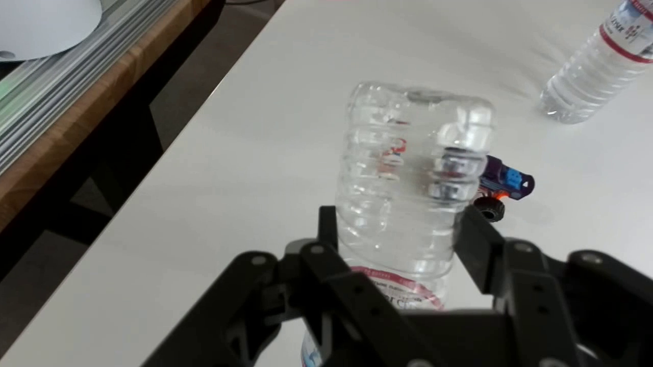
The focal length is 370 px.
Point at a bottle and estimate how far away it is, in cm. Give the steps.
Location: (613, 57)
Edge pixels: (585, 44), (628, 84)
Size in pixels = √((628 - 585)² + (84 - 44)²) = 59 px
Physical size ≈ 6.1 cm
Depth = focal length × physical size / size in pixels = 370 × 6.1 / 59 = 38.3 cm
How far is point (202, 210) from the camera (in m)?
0.307
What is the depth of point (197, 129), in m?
0.349
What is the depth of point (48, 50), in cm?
36.0
